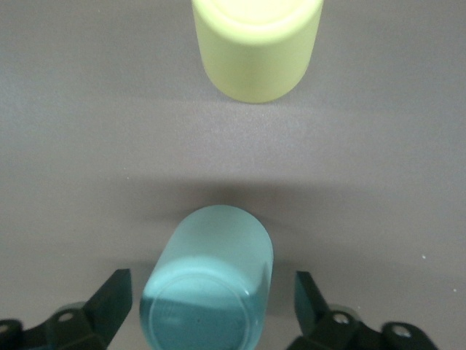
Operator: How far should the hand move laterally to line up with the yellow cup at (256, 43)? Measure in inches. Count right as positive.
Robot: 0.8
Operator: For the tool to point directly at the yellow cup at (256, 43), does it move up or down in the camera picture?
Robot: up
Operator: What's the distance between the gripper's fingertips and the blue cup at (206, 292)? Measure in inches.
Robot: 1.9
